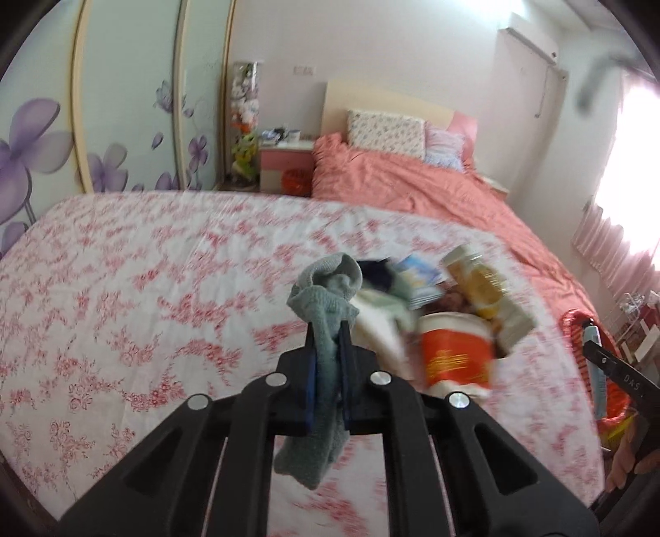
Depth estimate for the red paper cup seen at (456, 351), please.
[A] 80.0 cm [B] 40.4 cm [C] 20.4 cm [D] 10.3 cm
[C] 20.4 cm
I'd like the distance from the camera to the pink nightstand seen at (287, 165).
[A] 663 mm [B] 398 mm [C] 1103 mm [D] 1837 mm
[D] 1837 mm
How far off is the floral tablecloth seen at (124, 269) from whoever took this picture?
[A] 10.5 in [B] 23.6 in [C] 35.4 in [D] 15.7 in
[A] 10.5 in
